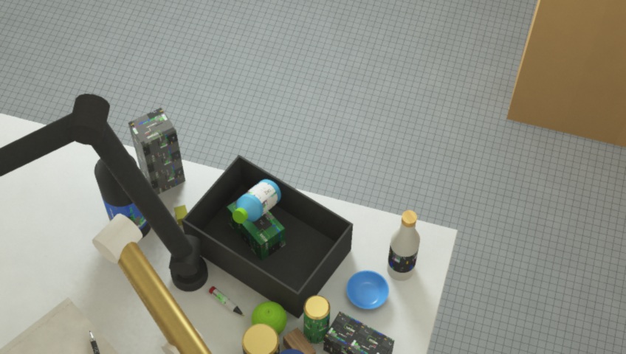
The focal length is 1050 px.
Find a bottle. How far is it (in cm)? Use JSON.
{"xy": [404, 248], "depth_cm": 214.6}
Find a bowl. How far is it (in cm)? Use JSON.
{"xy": [367, 289], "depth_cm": 225.4}
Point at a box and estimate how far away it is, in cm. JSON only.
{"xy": [259, 233], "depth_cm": 223.9}
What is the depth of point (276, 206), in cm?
236.2
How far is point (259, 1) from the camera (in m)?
3.640
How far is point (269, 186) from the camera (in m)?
2.234
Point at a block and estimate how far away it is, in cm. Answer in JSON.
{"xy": [180, 213], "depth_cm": 232.0}
